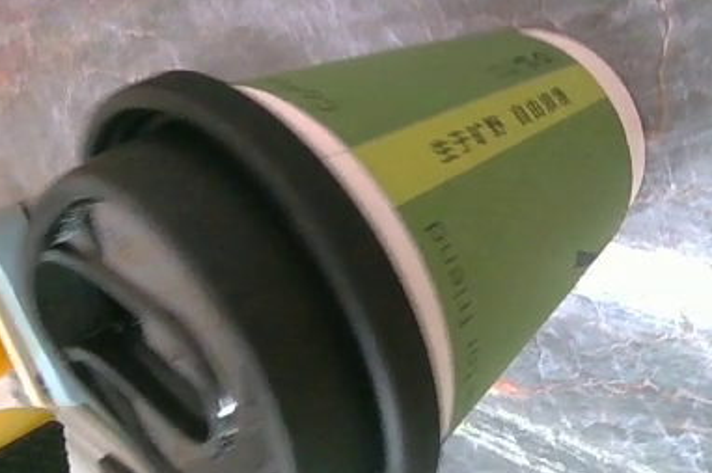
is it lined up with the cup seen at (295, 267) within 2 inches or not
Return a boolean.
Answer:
true
